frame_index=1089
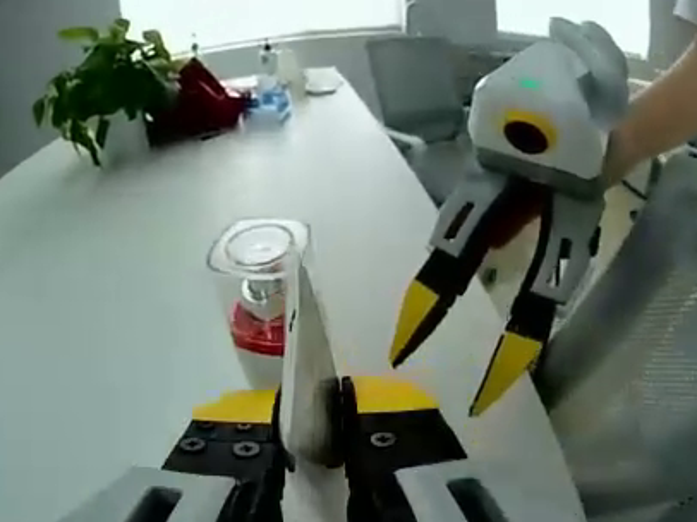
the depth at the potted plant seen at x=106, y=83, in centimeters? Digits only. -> 56.3
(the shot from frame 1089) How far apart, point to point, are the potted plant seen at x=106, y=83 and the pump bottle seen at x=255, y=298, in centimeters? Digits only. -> 73.4
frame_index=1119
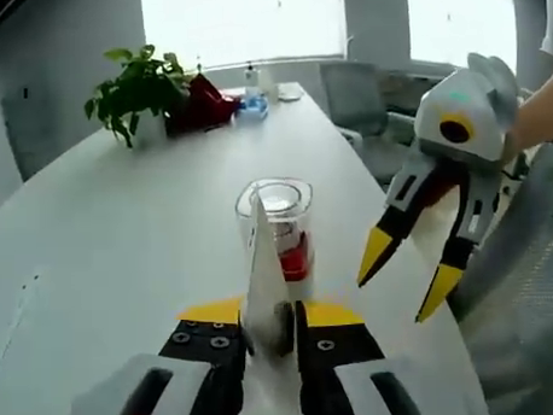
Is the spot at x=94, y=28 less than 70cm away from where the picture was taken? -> Nope.
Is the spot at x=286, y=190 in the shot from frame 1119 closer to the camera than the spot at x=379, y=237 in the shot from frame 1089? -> Yep.
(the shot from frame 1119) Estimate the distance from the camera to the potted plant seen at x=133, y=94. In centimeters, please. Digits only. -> 62.2
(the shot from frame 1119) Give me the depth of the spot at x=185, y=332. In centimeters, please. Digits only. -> 7.9
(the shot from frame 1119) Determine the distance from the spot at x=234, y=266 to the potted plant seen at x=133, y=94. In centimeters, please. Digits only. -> 63.1
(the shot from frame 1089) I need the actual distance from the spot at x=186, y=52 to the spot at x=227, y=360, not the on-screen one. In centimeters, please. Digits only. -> 223.7
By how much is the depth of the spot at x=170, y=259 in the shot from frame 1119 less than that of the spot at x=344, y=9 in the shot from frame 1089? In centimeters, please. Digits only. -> 149.6
